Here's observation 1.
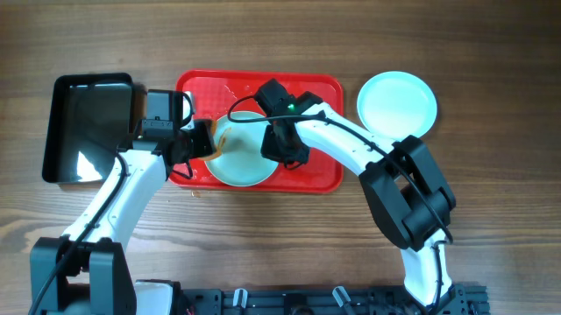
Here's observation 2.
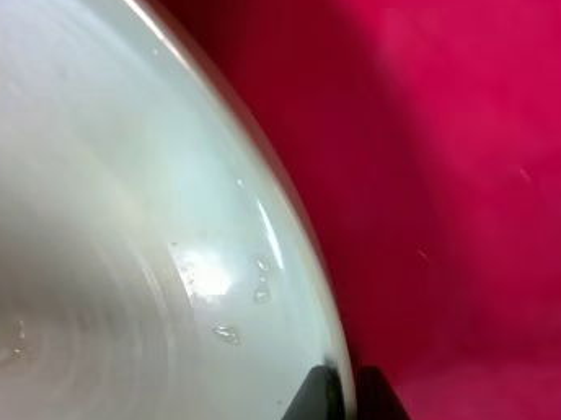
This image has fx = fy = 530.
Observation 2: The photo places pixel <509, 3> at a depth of 6.3 cm.
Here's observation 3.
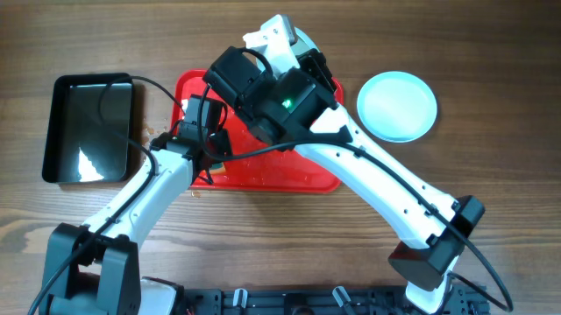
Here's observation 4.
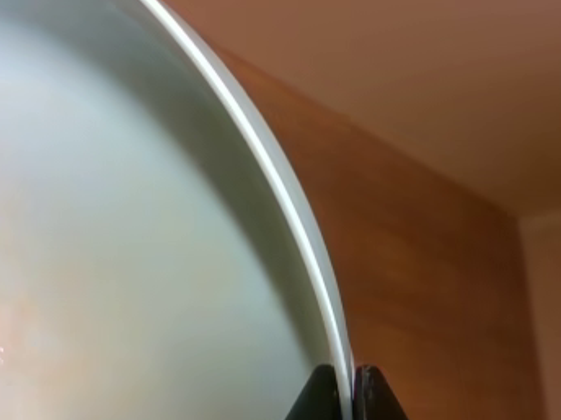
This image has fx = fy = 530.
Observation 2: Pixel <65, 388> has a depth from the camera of 12.1 cm.
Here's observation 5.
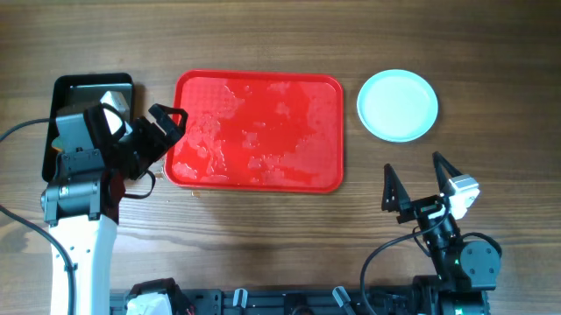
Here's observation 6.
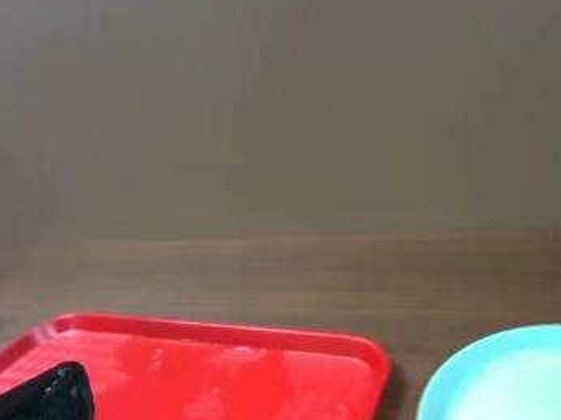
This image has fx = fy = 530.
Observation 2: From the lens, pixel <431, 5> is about 6.6 cm away.
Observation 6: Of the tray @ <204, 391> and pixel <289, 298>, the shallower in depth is the tray @ <204, 391>.
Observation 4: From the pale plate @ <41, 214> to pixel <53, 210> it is 0.3 cm.
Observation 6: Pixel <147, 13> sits 67.4 cm from the camera.
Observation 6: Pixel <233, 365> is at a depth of 48.3 cm.
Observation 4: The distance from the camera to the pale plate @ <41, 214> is 11.0 cm.
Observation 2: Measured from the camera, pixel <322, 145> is 8.0 cm away.
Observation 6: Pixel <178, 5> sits 65.3 cm from the camera.
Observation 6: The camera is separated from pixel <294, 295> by 57.6 cm.
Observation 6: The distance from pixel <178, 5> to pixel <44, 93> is 26.5 cm.
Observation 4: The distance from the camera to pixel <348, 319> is 55.8 cm.
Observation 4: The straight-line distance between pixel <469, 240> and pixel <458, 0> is 39.1 cm.
